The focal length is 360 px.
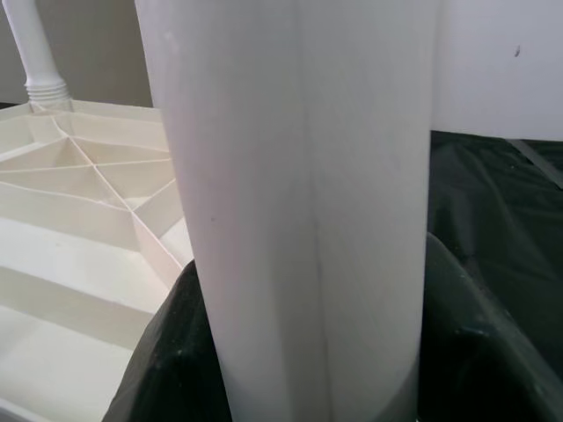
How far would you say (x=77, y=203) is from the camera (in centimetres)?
21.0

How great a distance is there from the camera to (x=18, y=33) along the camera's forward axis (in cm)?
40.6

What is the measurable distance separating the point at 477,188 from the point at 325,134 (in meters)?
0.353

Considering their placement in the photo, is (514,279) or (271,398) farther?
(514,279)

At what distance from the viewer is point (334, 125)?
0.051 metres

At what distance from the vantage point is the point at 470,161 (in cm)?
43.4

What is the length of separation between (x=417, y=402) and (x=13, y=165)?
28.1cm

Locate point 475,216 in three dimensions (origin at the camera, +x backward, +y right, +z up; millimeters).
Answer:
(-290, 158, -8)

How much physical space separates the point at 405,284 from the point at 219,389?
36mm

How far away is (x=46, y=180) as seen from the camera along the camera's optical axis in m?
0.234

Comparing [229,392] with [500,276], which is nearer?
[229,392]

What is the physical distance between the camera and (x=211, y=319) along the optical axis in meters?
0.058

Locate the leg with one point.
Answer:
[299, 202]

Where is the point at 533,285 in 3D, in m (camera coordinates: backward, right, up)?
(-0.211, 0.150, -0.046)

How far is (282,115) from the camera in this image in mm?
51

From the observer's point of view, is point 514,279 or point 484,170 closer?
point 514,279

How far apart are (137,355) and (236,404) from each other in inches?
0.75

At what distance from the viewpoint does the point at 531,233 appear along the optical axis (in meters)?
0.273
